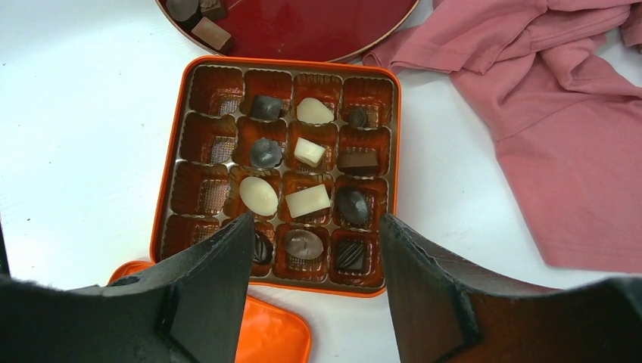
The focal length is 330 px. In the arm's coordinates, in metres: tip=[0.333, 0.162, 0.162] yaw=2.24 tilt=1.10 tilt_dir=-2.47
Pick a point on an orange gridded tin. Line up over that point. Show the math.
Orange gridded tin: pixel (217, 131)
Going straight down, the gripper lands at: (315, 235)
Offset right in the image ≈ -0.092 m
Offset up in the image ≈ 0.095 m
Image right, in the arm's axes = (cos(yaw), sin(yaw)) = (cos(2.24), sin(2.24)) = (-0.620, 0.784)
Image up, in the arm's axes = (-sin(yaw), cos(yaw)) = (-0.784, -0.620)
Move = offset right × image right + offset up × image up = -0.092 × (-0.620, 0.784) + 0.095 × (-0.784, -0.620) = (-0.017, -0.131) m
Goal = tip + move = (0.333, 0.162) + (-0.017, -0.131) = (0.316, 0.031) m
Length of the move = √((-0.017)² + (-0.131)²) = 0.132 m
Lined up already (within 0.02 m)? 0.132 ≥ 0.02, so no
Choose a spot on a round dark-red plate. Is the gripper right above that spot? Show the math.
Round dark-red plate: pixel (324, 30)
Going straight down, the gripper lands at: (315, 235)
Offset right in the image ≈ 0.007 m
Offset up in the image ≈ 0.209 m
Image right, in the arm's axes = (cos(yaw), sin(yaw)) = (cos(2.24), sin(2.24)) = (-0.620, 0.784)
Image up, in the arm's axes = (-sin(yaw), cos(yaw)) = (-0.784, -0.620)
Move = offset right × image right + offset up × image up = 0.007 × (-0.620, 0.784) + 0.209 × (-0.784, -0.620) = (-0.168, -0.124) m
Goal = tip + move = (0.333, 0.162) + (-0.168, -0.124) = (0.165, 0.038) m
Length of the move = √((-0.168)² + (-0.124)²) = 0.209 m
Lined up (within 0.02 m)? 0.209 ≥ 0.02, so no
